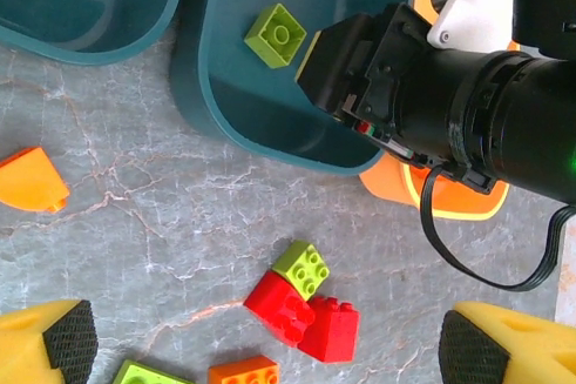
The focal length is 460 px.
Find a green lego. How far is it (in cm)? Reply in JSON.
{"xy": [276, 38], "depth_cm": 32.5}
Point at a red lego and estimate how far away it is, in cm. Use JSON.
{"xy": [276, 303], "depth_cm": 33.5}
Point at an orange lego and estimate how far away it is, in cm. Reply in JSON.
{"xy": [26, 182], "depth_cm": 22.5}
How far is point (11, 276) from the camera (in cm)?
25.0
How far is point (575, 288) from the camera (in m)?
0.67
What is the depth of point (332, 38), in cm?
26.7
